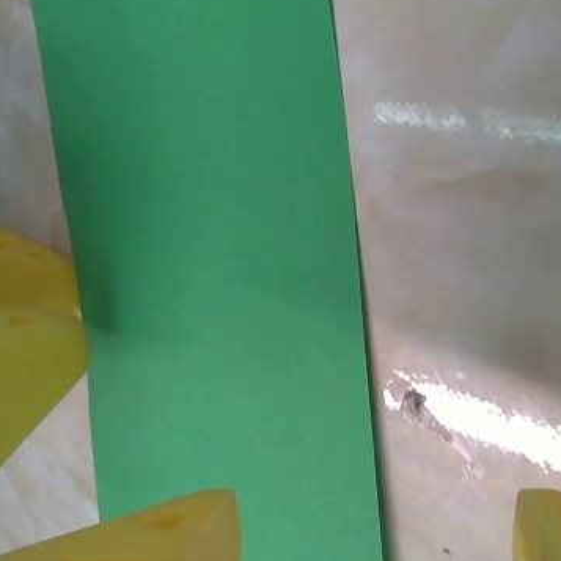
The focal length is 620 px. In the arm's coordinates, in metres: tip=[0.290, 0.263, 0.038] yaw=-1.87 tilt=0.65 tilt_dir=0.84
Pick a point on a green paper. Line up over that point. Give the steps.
Green paper: at (183, 14)
Going straight down, the gripper lands at: (462, 448)
Error right in the picture ≈ -0.067 m
Error up in the picture ≈ 0.084 m
Picture right, in the arm's axes = (cos(yaw), sin(yaw)) = (cos(-1.87), sin(-1.87)) = (-0.295, -0.956)
Picture up, in the arm's axes = (-sin(yaw), cos(yaw)) = (0.956, -0.295)
Move = error right × picture right + error up × picture up = -0.067 × (-0.295, -0.956) + 0.084 × (0.956, -0.295) = (0.100, 0.039) m
Goal = tip + move = (0.290, 0.263) + (0.100, 0.039) = (0.390, 0.302) m
Length of the move = √(0.100² + 0.039²) = 0.107 m
Lined up already (within 0.02 m)? 0.107 ≥ 0.02, so no
